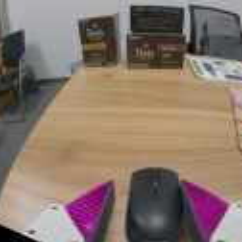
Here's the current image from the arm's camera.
The Euclidean distance from the darker box @ (156,37) to the black Lenovo mouse @ (152,218) measures 0.378 meters.
The distance between the camera and the black Lenovo mouse @ (152,218) comes out to 0.118 meters.
Between the wooden table @ (125,127) and pixel (81,183), the one that comes first in depth is pixel (81,183).
The camera is separated from the leaflet @ (219,70) by 0.403 meters.
Relative to the camera, the darker box @ (156,37) sits at a depth of 0.364 meters.
Given pixel (10,145) and pixel (216,116), the farther one from the lens is pixel (10,145).
